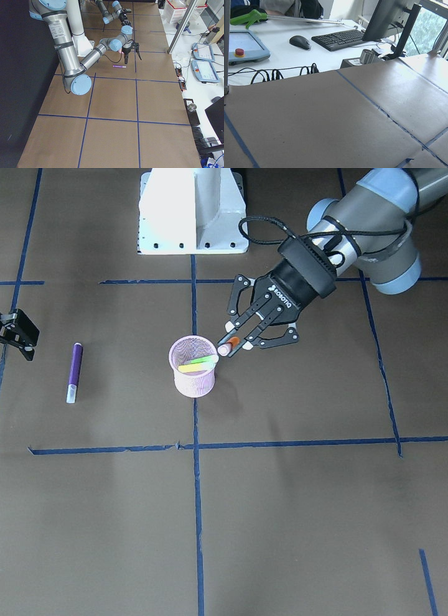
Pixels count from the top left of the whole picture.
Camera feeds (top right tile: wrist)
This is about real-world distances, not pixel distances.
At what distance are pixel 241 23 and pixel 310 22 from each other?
1.554 feet

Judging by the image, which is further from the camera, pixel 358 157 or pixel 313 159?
pixel 358 157

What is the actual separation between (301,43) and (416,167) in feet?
2.644

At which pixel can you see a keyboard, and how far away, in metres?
[338,38], 1.327 metres

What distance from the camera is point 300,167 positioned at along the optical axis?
1.491 ft

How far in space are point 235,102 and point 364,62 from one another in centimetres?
60.2

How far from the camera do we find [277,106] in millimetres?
589

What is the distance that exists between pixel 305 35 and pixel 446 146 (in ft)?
3.020

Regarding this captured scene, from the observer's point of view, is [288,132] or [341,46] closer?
[288,132]

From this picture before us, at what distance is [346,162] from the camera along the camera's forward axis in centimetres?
49.3

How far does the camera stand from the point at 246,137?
0.485 meters

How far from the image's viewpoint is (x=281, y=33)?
121.1cm

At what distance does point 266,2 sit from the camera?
136.9 centimetres

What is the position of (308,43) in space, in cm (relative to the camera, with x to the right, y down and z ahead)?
(-13.2, -20.0, 115.4)

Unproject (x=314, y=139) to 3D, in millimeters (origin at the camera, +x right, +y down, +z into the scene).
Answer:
(-50, 127, 526)

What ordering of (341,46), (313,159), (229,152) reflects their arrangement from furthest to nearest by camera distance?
(341,46), (313,159), (229,152)

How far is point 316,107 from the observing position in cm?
62.5

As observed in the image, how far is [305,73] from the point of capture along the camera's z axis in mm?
901
